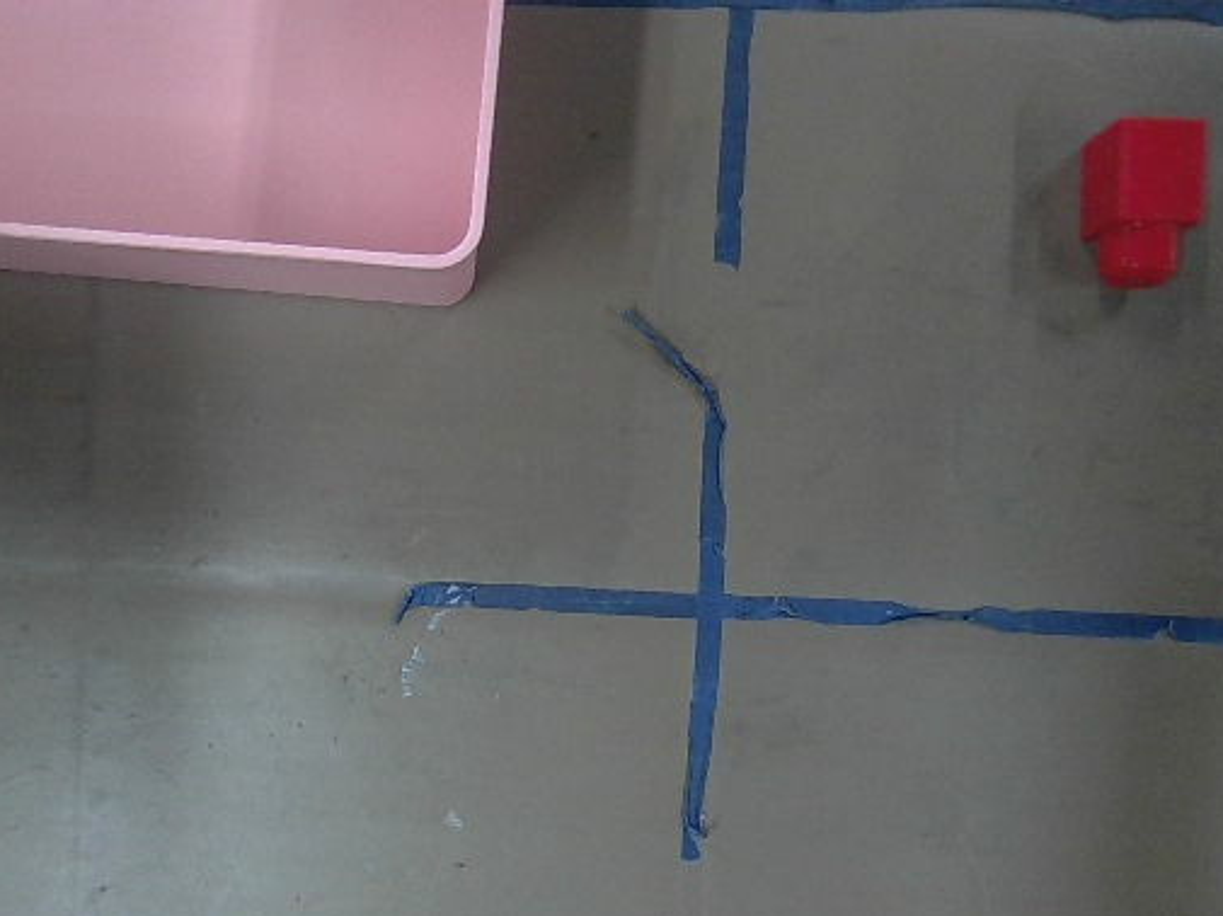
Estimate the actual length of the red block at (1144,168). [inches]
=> 2.3 inches
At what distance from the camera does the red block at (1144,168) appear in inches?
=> 15.9 inches
